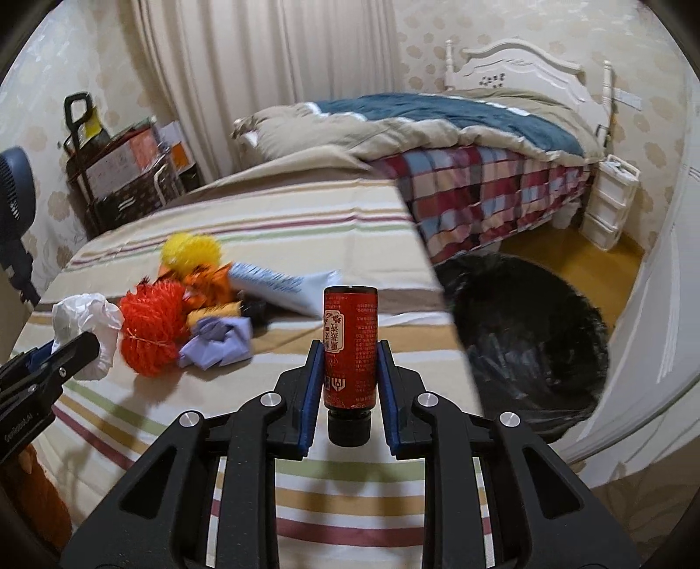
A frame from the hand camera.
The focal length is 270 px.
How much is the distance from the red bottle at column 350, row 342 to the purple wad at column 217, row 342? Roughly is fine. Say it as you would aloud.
Five inches.
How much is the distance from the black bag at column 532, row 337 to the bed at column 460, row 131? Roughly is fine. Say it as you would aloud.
Twenty-one inches.
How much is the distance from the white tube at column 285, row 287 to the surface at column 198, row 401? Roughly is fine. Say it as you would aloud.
Four inches.
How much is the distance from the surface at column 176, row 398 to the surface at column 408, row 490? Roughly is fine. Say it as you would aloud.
Seven inches.
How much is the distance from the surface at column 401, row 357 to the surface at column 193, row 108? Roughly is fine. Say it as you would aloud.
Eighty-three inches.
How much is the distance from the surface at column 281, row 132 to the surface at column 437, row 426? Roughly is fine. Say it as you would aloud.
Thirty inches.
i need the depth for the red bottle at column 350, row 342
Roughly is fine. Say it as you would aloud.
Four inches.
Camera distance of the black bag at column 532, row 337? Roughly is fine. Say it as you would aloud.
Fourteen inches.
